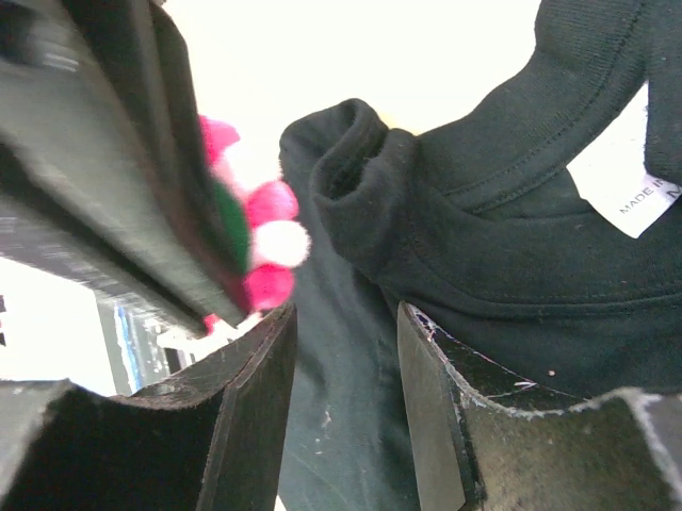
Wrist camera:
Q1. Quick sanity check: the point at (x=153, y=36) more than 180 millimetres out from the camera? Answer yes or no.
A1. No

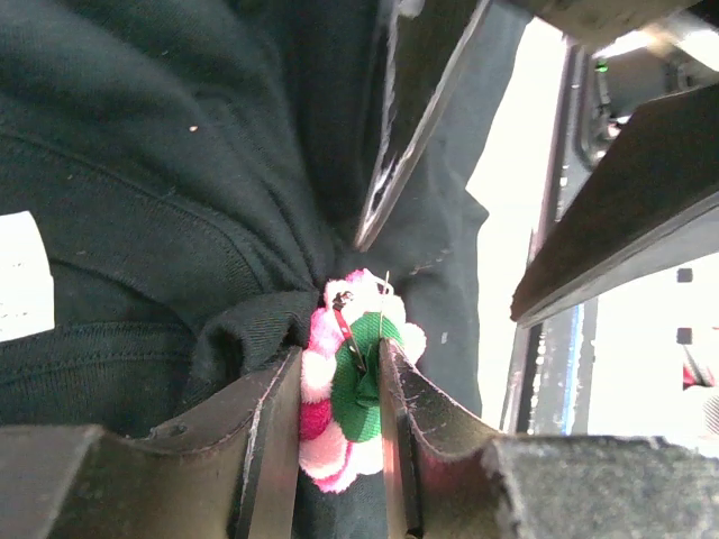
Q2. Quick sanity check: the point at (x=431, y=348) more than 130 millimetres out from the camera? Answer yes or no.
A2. Yes

